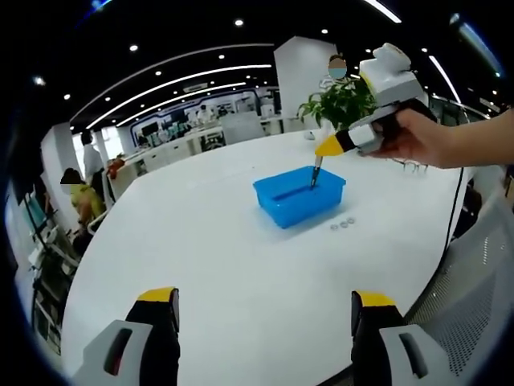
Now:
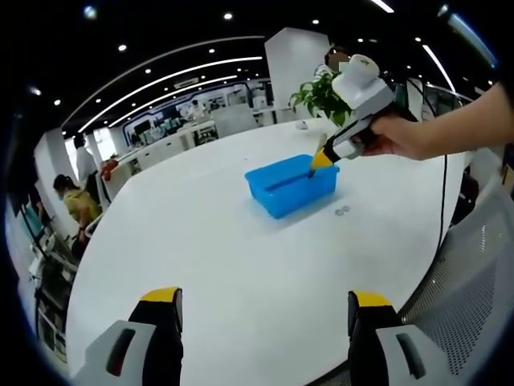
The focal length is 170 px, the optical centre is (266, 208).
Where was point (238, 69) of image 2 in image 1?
[247, 76]
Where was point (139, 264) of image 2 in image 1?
[142, 266]
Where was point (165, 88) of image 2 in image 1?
[175, 92]
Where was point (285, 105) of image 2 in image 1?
[293, 115]
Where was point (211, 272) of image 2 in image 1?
[216, 278]
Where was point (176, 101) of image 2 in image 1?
[184, 105]
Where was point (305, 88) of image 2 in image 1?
[314, 98]
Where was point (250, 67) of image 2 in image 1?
[259, 75]
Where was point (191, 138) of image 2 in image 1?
[198, 143]
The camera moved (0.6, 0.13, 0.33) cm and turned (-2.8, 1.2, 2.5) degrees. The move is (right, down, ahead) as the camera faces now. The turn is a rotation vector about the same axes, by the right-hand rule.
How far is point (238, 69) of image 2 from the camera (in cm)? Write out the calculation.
Match in image 1: (247, 76)
Lens distortion: too large to triangulate
Depth by eye ≈ 385.4 cm
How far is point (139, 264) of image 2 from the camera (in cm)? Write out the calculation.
Match in image 1: (142, 266)
Lens distortion: too large to triangulate
Depth by eye ≈ 25.5 cm
